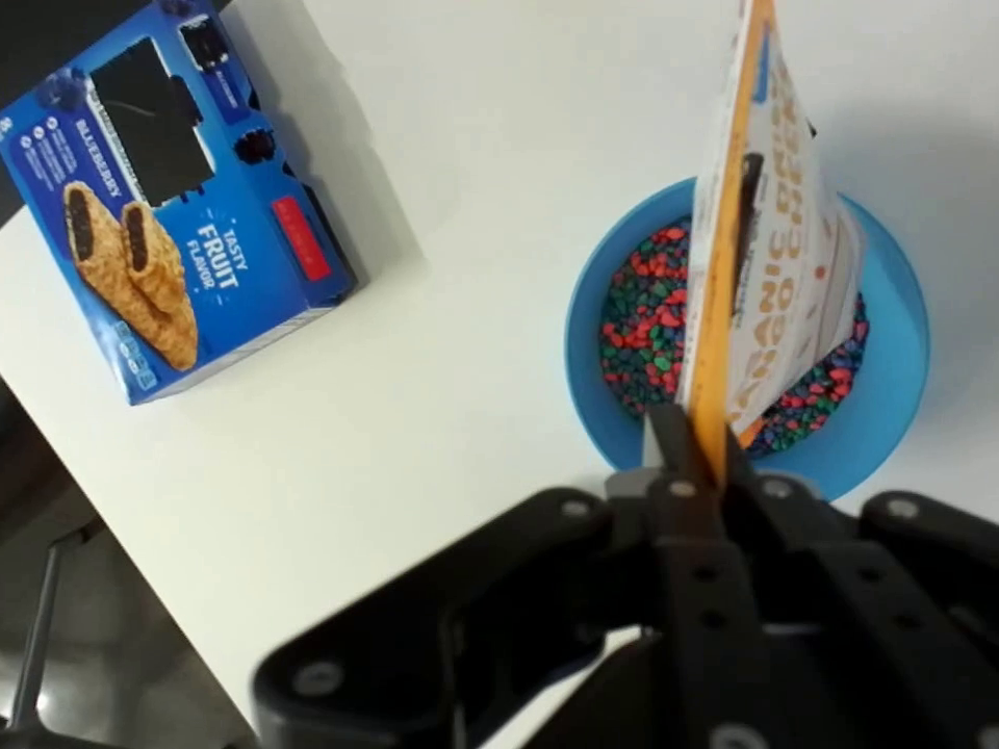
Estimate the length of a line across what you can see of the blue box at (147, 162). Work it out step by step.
Physical size ≈ 20.3 cm
Edges: (86, 49), (250, 352)
Apparent size = sqrt((250 - 86)^2 + (352 - 49)^2) = 345 px
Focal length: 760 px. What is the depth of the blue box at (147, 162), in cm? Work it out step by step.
Depth = focal length * physical size / apparent size = 760 * 20.3 / 345 = 44.7 cm
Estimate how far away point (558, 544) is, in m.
0.112
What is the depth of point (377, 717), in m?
0.085
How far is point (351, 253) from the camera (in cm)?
49.1
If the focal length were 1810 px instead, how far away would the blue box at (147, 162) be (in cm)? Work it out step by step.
Depth = focal length * physical size / apparent size = 1810 * 20.3 / 345 = 106.5 cm
